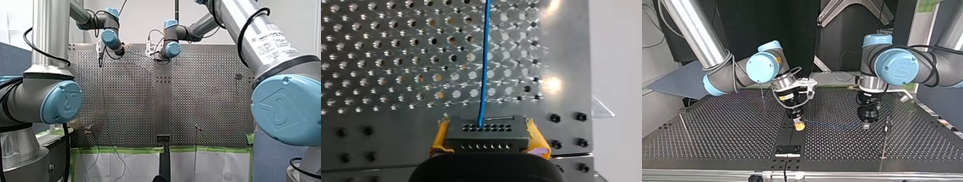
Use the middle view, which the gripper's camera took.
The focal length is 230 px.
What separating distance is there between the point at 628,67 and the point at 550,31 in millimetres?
110

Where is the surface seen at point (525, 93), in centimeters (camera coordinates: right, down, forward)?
(4.8, -0.4, 25.7)

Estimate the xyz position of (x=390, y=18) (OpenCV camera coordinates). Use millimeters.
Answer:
(-98, -85, 246)

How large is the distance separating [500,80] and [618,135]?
0.17 m

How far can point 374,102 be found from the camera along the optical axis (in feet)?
0.84

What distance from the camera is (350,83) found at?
0.25 m

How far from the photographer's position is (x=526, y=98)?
0.844ft

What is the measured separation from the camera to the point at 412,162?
0.866ft

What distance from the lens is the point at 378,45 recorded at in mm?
251

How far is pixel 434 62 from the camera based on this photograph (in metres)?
0.25

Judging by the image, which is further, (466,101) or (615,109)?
(615,109)

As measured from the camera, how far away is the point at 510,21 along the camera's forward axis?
0.25m

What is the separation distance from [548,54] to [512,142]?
0.559 ft

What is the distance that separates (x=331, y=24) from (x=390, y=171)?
0.17 meters

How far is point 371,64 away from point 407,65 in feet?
0.13

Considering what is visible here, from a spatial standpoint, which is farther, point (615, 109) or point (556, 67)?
point (615, 109)

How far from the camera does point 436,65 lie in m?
0.25

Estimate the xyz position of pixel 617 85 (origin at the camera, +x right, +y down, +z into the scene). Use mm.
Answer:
(163, -14, 276)

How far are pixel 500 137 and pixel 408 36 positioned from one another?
187 mm

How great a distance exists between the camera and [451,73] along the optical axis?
0.25 metres
